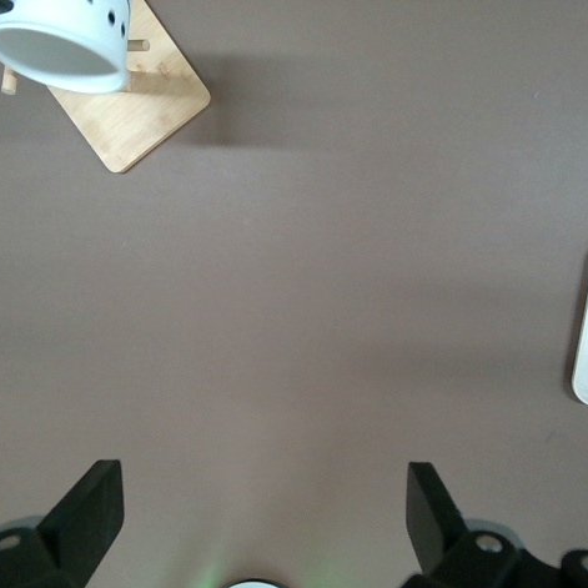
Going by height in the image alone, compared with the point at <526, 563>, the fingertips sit higher.
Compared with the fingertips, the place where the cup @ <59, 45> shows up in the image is higher.
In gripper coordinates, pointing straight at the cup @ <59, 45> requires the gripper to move up.
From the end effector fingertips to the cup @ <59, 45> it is 0.322 m.
